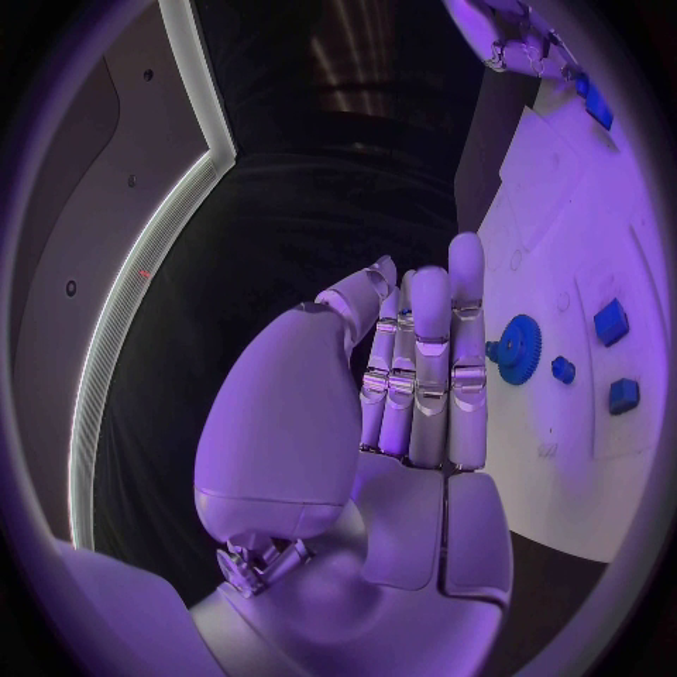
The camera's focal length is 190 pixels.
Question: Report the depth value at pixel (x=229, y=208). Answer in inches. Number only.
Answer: 34.3

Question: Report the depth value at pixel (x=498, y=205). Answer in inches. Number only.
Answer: 10.0

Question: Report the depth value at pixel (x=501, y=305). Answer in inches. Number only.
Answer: 8.5

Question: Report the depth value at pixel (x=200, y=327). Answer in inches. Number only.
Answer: 26.1

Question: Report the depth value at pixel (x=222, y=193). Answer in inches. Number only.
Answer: 36.7

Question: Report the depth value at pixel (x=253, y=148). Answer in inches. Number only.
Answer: 39.2

